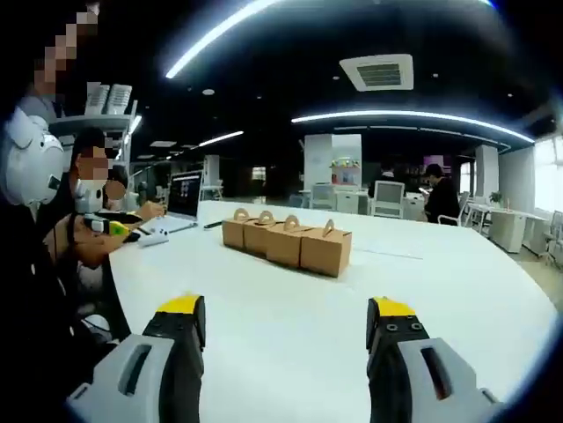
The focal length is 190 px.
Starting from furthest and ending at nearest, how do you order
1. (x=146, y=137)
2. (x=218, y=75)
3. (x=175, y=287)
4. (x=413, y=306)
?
1. (x=146, y=137)
2. (x=218, y=75)
3. (x=175, y=287)
4. (x=413, y=306)

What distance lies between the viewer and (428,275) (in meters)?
0.334

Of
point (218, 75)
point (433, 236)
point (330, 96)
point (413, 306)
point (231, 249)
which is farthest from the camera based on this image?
point (330, 96)

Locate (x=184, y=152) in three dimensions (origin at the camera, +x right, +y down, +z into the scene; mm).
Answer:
(-3080, -1818, 4819)

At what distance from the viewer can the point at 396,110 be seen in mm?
2787

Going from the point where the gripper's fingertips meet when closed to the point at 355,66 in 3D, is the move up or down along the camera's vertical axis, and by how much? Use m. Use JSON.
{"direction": "up", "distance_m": 1.861}

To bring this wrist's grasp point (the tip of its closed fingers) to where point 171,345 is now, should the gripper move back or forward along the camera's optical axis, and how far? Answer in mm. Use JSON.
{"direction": "back", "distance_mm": 76}

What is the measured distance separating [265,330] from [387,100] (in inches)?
143.01

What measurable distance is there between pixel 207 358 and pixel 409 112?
4.219 metres

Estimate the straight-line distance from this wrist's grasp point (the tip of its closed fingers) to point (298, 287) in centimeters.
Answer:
23.8

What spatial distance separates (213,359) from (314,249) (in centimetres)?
29.7

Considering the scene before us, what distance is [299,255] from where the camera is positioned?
1.380 feet

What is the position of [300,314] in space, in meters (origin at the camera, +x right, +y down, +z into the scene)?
(0.023, 0.163, 0.267)

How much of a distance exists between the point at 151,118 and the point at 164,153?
176.0cm

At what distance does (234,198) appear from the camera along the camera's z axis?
16.847ft

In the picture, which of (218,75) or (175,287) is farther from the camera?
(218,75)

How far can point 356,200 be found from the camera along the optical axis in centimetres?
306.0

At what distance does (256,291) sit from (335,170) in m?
3.997

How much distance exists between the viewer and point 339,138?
3.970 m

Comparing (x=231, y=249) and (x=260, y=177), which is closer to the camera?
(x=231, y=249)

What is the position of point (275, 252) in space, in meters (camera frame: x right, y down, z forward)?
(-0.025, 0.098, 0.455)

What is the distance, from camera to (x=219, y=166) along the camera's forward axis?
5022mm

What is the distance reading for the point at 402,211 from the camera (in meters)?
2.275

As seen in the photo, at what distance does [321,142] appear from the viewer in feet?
16.753

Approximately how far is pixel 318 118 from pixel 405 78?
2.567 metres

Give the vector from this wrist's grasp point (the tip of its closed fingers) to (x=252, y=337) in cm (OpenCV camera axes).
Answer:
(-5.8, 11.8, 8.5)

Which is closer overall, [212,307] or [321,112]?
[212,307]
